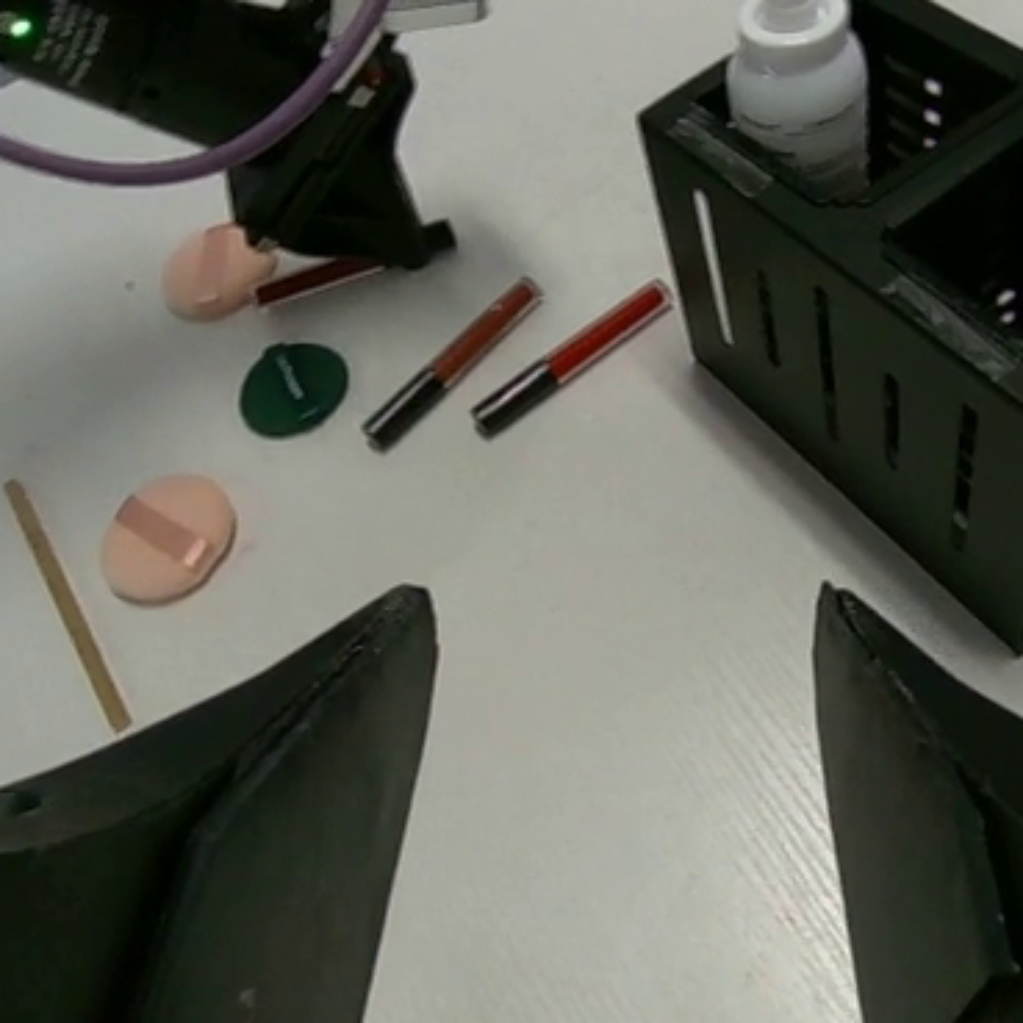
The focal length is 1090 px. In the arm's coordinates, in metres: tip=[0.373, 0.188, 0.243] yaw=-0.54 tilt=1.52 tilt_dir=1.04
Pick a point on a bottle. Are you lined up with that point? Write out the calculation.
Bottle: at (794, 76)
Going straight down, the gripper lands at: (757, 983)
Gap right in the picture ≈ 0.032 m
Gap up in the picture ≈ 0.222 m
Picture right, in the arm's axes = (cos(yaw), sin(yaw)) = (cos(-0.54), sin(-0.54)) = (0.858, -0.514)
Picture up, in the arm's axes = (-sin(yaw), cos(yaw)) = (0.514, 0.858)
Move = gap right × picture right + gap up × picture up = 0.032 × (0.858, -0.514) + 0.222 × (0.514, 0.858) = (0.142, 0.174) m
Target = tip + move = (0.373, 0.188) + (0.142, 0.174) = (0.515, 0.362) m
Length of the move = √(0.142² + 0.174²) = 0.225 m
Lined up (within 0.02 m)? 0.225 ≥ 0.02, so no
